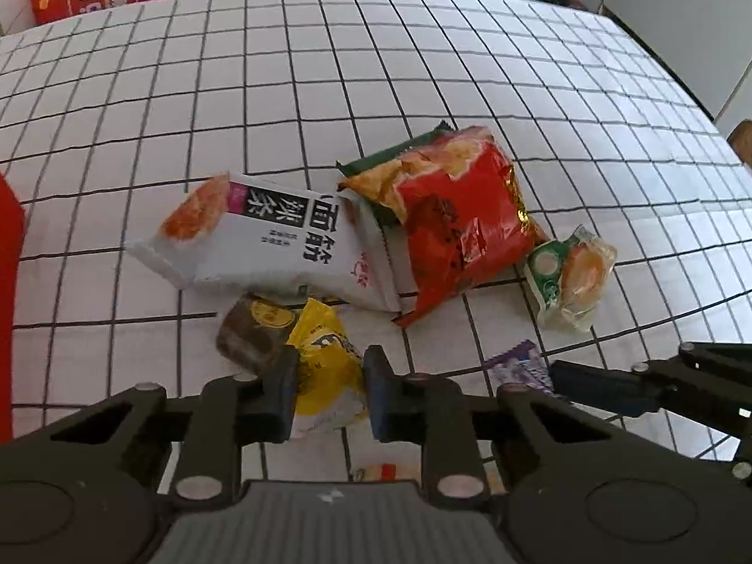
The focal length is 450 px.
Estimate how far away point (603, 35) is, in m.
0.439
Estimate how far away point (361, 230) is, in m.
0.220
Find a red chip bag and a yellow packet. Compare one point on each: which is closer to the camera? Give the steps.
Red chip bag: at (452, 190), depth ≈ 19.2 cm
Yellow packet: at (330, 399), depth ≈ 13.5 cm
Comparison: 13.5 < 19.2
Answer: yellow packet
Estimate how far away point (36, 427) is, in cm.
17.7
